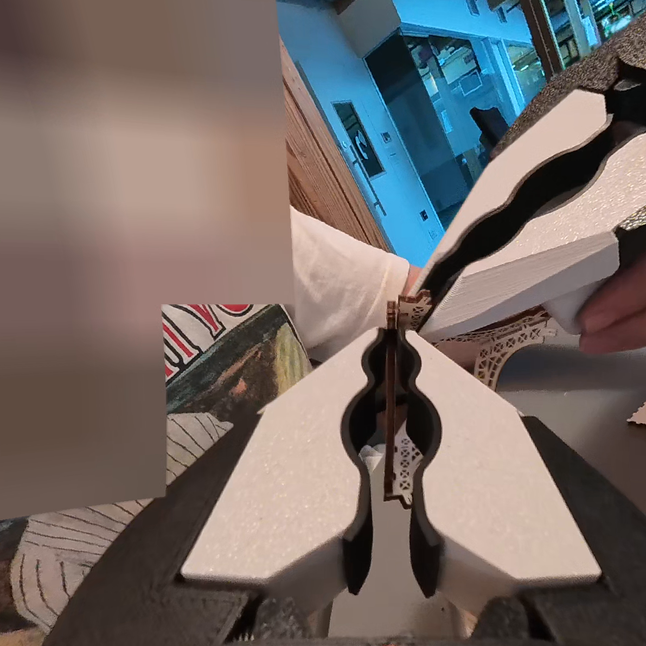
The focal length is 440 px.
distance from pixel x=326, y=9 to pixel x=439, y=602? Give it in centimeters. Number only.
591.1
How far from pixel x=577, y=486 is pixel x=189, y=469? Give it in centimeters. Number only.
7.1
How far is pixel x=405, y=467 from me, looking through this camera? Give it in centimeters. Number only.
14.6
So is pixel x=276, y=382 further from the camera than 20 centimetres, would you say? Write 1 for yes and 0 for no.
1
